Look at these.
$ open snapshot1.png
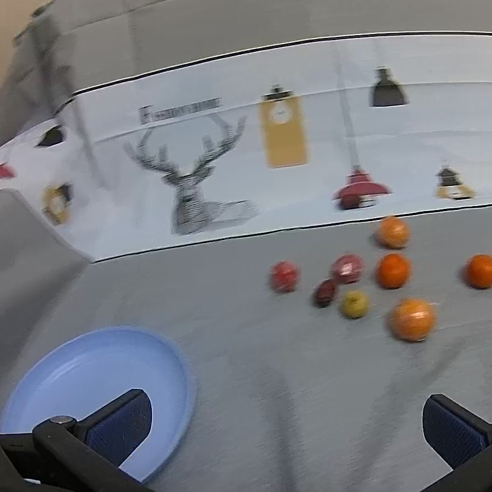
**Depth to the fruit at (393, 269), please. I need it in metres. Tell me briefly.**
Approximately 0.428 m.

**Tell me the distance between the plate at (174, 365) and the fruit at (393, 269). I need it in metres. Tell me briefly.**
Roughly 0.241 m in a straight line.

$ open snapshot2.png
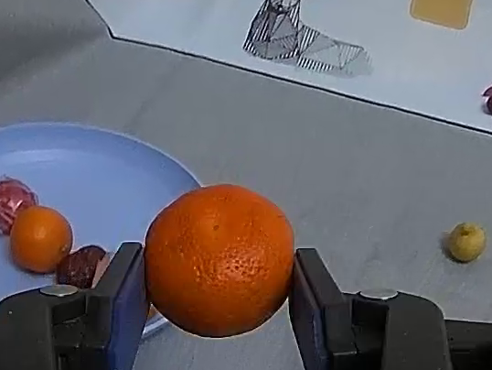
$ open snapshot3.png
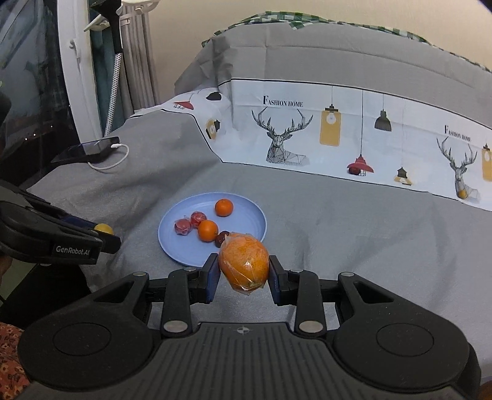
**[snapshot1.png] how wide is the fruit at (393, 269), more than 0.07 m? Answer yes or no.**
no

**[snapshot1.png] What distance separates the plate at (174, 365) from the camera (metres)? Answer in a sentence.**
Its depth is about 0.367 m.

